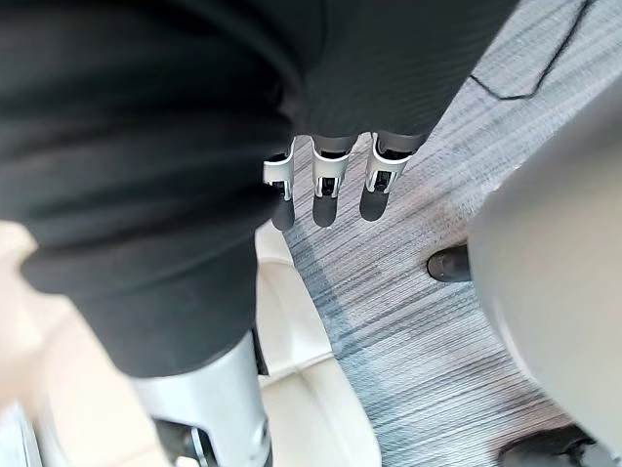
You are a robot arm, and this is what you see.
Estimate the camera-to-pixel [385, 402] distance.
60.5 centimeters.
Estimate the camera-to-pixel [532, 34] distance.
53.8 centimeters.
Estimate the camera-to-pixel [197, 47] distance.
4.2 centimeters.
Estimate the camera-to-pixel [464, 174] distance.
56.8 centimeters.
